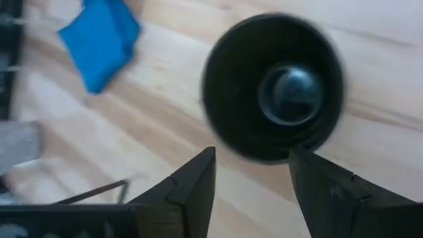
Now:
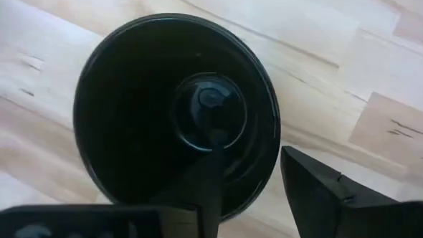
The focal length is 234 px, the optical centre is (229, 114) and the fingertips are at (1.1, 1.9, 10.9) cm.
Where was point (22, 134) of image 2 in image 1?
[154, 117]
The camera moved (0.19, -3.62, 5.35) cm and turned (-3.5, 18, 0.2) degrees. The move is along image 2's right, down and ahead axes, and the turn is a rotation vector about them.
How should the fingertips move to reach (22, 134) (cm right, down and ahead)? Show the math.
Same point in image 1: (154, 117)
Lens distortion: small
Without the rotation = (154, 117) rotated by (3.5, -18, -0.2) degrees = (60, 102)
Disparity in x = 60 - 22 = 38 px
Pixels from centre = 60 - 229 = -169 px
Depth = (focal length × move right - pixels from centre × move ahead) / disparity = (234 × 0.19 - (-169) × 5.35) / 38 = (44.46 - (-904.15)) / 38 = 948.61 / 38 = 25.0 cm
Right of the camera ≈ -22.5 cm
Down from the camera ≈ 2.1 cm
Offset = (right, down, depth) - fingertips = (-22.5, 2.1, 25.0) - (1.1, 1.9, 10.9) = (-23.6, 0.2, 14.1) cm
Would the fingertips close on that exact spot? no
